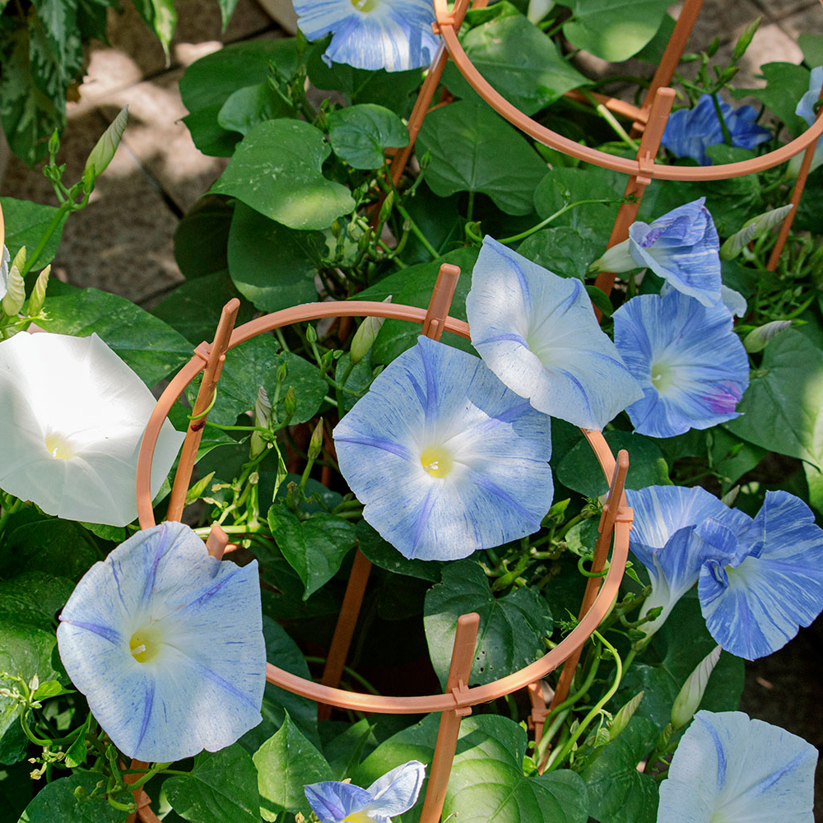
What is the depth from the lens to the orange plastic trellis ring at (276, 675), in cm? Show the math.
Opposite edges: (139, 507), (631, 507)
Actual size across the line of sight: about 20.0 cm
Size in pixels = 631 - 139 = 492 px
Focal length: about 3240 px
Depth = focal length * actual size / size in pixels = 3240 * 20.0 / 492 = 131.7 cm
